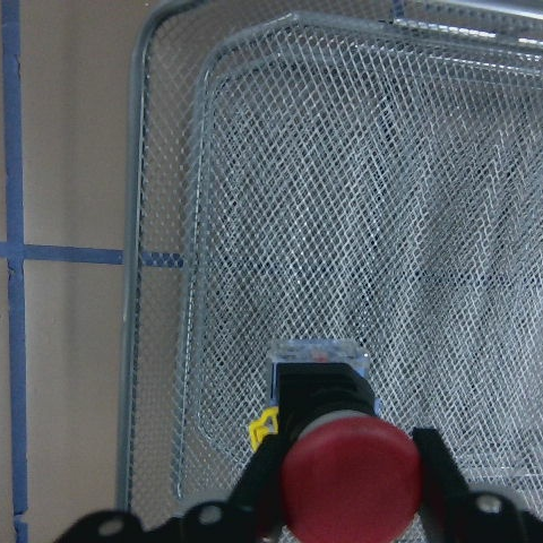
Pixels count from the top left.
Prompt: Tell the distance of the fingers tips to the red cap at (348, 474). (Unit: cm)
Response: 2.6

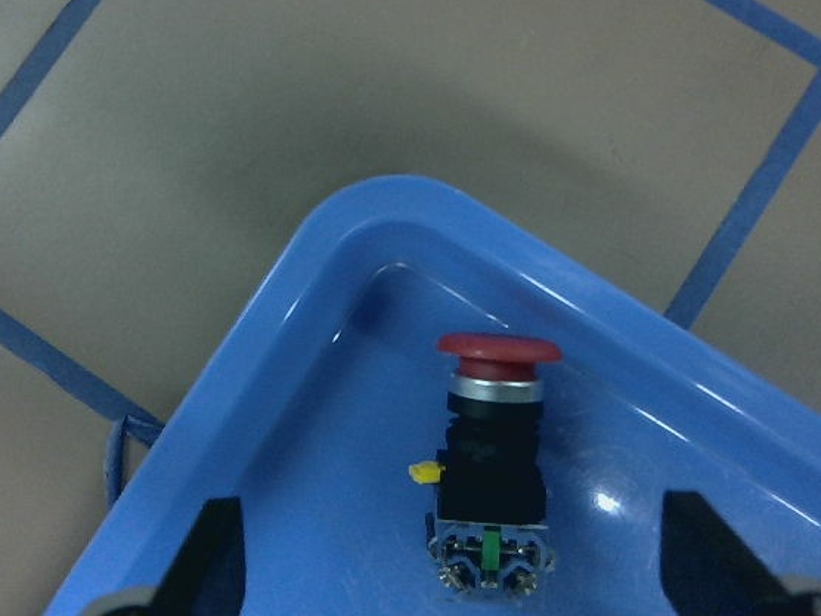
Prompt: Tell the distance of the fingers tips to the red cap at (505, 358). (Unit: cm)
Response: 5.1

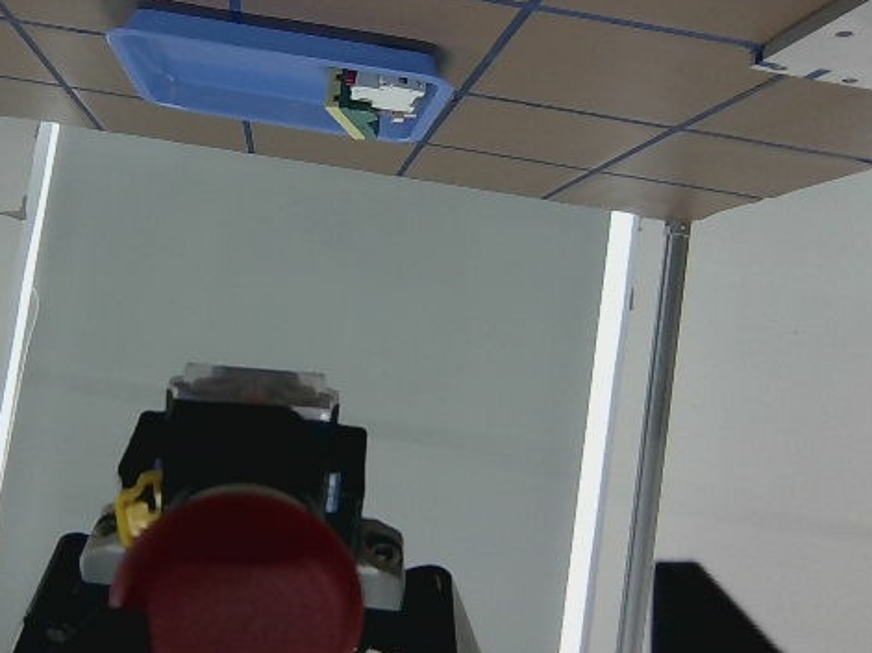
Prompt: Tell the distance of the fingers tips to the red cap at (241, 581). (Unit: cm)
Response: 4.2

